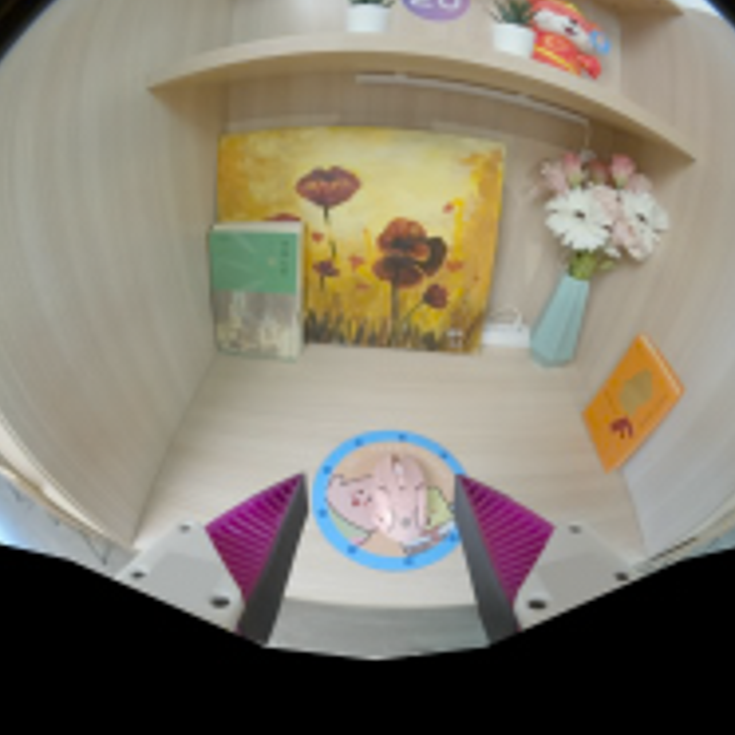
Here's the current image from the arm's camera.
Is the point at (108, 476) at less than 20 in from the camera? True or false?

True.

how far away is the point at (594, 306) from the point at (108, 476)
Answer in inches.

33.6 in.

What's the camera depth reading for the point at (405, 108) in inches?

17.9 in.

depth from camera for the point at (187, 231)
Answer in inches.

18.3 in.

